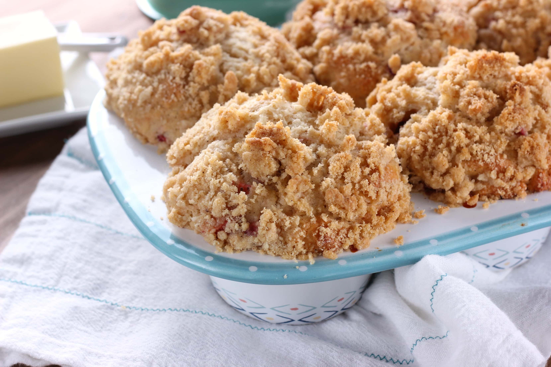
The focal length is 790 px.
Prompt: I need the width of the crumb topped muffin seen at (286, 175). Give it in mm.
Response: 90 millimetres

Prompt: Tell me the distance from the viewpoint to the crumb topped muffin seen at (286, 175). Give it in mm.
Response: 302 millimetres

